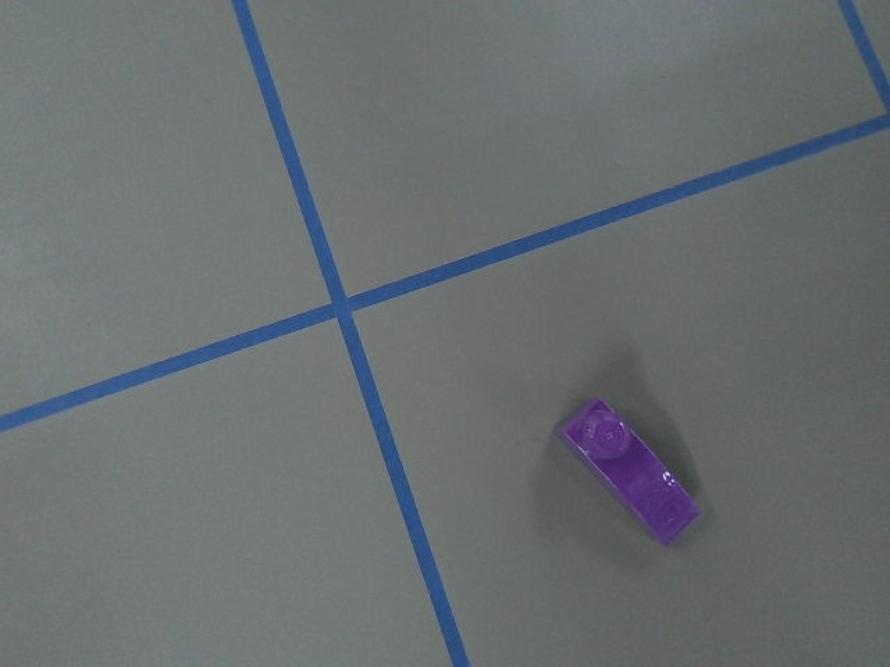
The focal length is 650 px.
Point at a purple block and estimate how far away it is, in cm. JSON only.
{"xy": [598, 434], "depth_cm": 36.2}
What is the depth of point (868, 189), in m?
0.436
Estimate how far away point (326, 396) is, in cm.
41.7
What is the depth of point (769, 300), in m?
0.426
